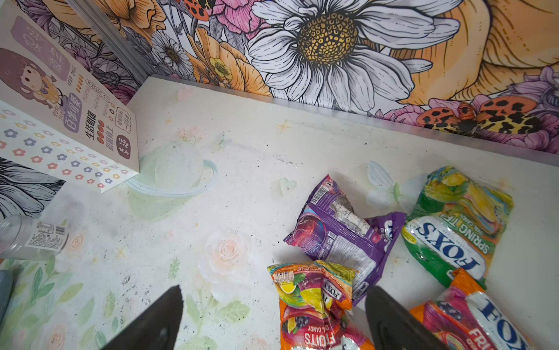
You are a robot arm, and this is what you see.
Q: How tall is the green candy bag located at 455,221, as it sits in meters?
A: It's 0.065m tall.
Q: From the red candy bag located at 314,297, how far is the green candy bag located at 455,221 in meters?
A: Straight line: 0.197m.
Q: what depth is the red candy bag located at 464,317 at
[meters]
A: 0.225m.
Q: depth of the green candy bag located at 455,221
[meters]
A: It's roughly 0.243m from the lens.
